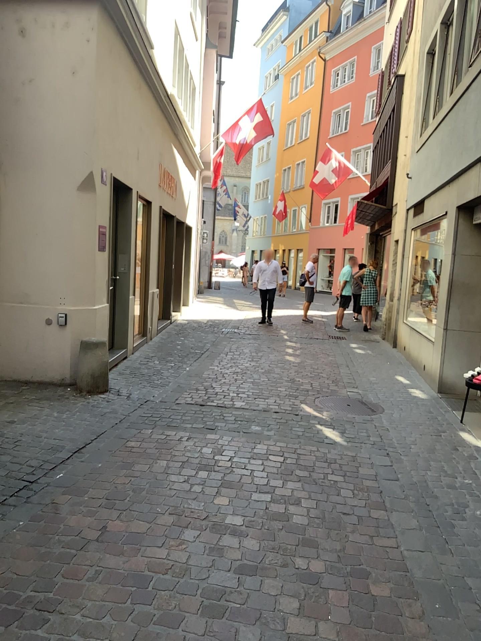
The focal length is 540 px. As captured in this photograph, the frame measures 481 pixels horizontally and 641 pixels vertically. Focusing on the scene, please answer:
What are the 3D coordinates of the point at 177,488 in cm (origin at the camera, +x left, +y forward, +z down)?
(39, 332, 105)

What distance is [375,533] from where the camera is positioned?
2.94 metres

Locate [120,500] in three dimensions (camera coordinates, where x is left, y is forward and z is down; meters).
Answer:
(0.70, 3.10, 1.05)

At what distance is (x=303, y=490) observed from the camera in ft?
11.2

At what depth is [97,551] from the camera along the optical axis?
2549 millimetres

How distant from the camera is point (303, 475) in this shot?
367 centimetres

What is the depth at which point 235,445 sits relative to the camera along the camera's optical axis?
4.18 m

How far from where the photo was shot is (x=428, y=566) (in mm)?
2660

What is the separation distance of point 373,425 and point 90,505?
9.15 feet

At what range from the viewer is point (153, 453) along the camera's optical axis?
3898 mm

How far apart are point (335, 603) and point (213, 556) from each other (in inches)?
24.1

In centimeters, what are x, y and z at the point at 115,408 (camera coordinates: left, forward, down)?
(117, 497, 83)

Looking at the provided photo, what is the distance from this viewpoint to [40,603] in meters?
2.15

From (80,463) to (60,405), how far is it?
1377mm

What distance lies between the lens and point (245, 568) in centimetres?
249
